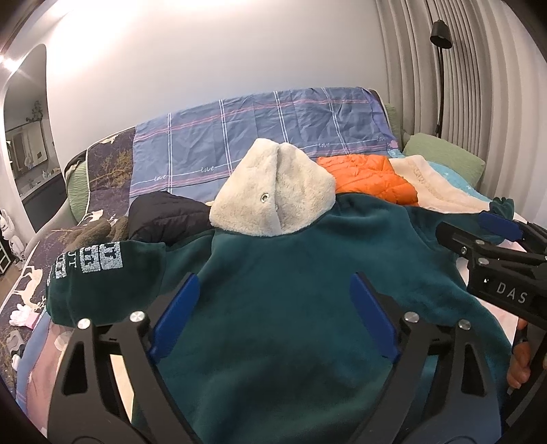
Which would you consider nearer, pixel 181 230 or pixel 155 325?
pixel 155 325

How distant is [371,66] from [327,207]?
59.67 inches

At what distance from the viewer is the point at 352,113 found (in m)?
1.085

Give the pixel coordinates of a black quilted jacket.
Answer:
(164, 214)

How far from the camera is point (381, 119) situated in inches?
42.84

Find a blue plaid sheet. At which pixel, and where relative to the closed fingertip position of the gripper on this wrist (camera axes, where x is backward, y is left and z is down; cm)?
(273, 129), offset (-92.2, 0.2, -50.7)

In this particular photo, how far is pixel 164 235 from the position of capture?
37.3 cm

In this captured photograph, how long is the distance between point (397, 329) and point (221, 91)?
1331 millimetres

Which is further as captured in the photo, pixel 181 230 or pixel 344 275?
pixel 181 230

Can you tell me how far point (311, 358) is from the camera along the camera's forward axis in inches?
8.50

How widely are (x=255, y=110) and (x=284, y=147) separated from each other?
2.310 ft

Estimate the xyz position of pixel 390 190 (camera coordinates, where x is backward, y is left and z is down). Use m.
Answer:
(-0.399, -0.250, -0.061)

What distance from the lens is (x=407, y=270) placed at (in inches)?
11.12

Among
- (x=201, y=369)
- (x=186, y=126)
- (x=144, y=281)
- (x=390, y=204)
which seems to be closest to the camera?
(x=201, y=369)

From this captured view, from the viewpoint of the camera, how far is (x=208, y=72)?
99.8 centimetres

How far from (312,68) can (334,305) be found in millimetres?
1392

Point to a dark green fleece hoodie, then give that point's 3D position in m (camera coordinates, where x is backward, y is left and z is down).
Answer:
[291,273], at (-0.314, -0.026, 0.083)

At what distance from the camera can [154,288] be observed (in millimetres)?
310

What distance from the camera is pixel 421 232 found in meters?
0.339

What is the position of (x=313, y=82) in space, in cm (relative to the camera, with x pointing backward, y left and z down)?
(-114.4, -25.4, -88.6)
